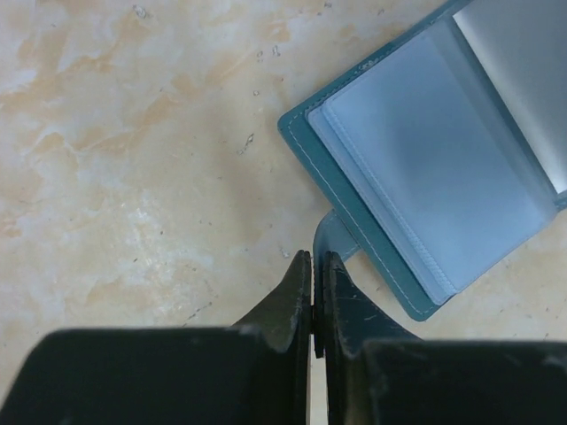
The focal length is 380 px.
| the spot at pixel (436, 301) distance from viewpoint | 6.1 in. |
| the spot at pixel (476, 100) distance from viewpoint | 5.9 in. |
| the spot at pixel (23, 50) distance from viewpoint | 6.7 in. |
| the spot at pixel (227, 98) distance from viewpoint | 6.6 in. |
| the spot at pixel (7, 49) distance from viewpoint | 6.7 in. |
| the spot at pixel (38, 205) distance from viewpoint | 7.2 in. |
